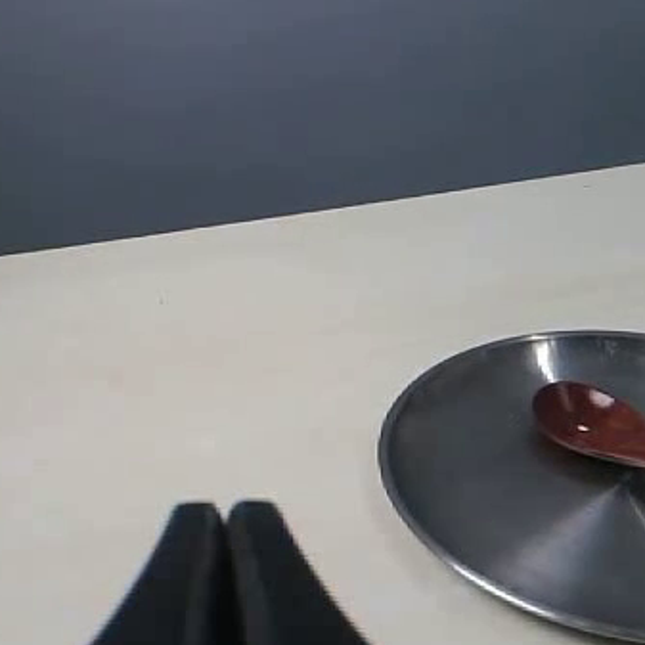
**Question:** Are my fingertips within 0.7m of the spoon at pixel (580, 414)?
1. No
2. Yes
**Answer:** 2. Yes

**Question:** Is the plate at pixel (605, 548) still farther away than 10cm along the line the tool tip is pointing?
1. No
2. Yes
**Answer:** 2. Yes

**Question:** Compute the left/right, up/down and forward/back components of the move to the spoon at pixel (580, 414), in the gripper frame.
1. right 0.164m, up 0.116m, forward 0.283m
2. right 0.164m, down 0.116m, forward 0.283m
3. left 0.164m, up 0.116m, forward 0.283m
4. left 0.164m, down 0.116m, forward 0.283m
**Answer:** 2. right 0.164m, down 0.116m, forward 0.283m

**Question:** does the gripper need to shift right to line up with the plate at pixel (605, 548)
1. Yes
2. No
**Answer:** 1. Yes

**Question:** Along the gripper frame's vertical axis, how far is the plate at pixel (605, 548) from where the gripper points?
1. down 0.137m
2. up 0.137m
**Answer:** 1. down 0.137m

